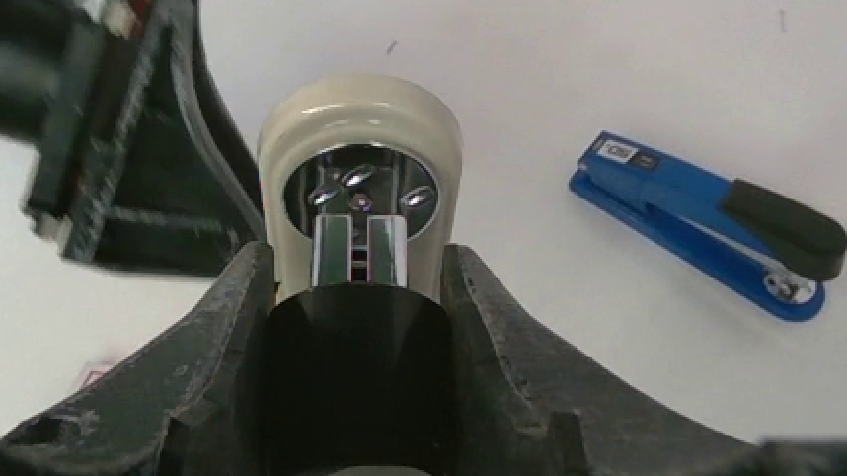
> Determine whether the beige-and-black stapler at x=358, y=182 or the blue stapler at x=709, y=220 is closer to the camera.
The beige-and-black stapler
> Along its longest axis, how long is the blue stapler at x=709, y=220 (cm)?
14.4 centimeters
> So how far is the beige-and-black stapler at x=358, y=182 from the blue stapler at x=709, y=220 (cm)?
36.4 centimeters
